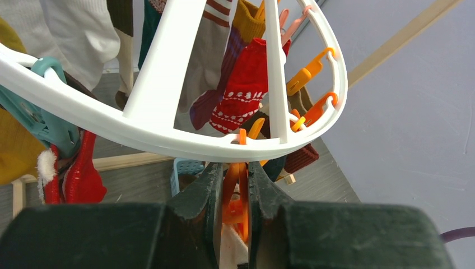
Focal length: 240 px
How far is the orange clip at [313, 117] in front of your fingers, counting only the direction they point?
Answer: approx. 4.8 centimeters
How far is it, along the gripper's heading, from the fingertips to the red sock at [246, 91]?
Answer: approx. 19.6 centimeters
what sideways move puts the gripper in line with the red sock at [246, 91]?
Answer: 1.6 centimeters to the right
